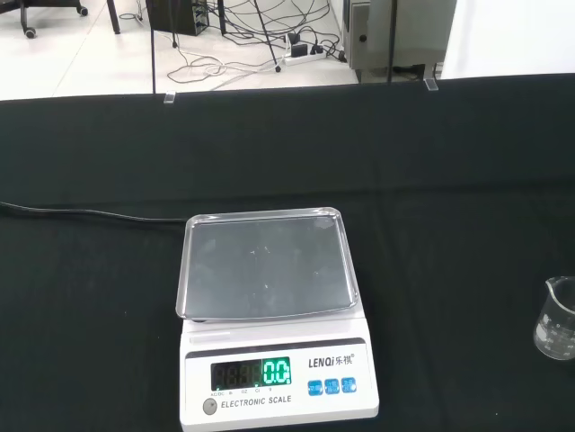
viewer distance to the green display seen at (262, 373) (inches): 21.0
the green display seen at (262, 373) grasp width (inches): 1.0
the green display seen at (262, 373) len (inches): 3.0
